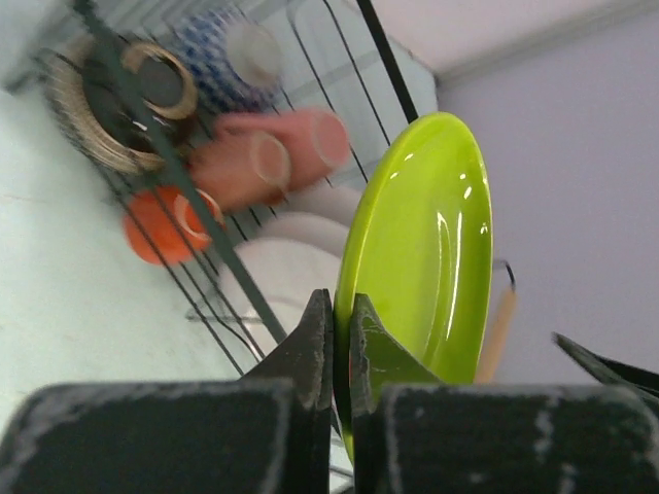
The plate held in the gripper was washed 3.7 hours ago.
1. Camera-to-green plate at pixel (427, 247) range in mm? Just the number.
206
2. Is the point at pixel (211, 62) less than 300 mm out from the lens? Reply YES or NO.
NO.
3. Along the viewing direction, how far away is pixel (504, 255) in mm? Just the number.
884
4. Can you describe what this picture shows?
A dark gripper holds a lime-green plate on edge in front of a wire dish rack with cups and pale plates on it.
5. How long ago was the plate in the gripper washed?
3.7 hours ago
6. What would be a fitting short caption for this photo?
Gripper holding a plate by a dish rack
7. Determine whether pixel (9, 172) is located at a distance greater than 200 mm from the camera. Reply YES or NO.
YES.
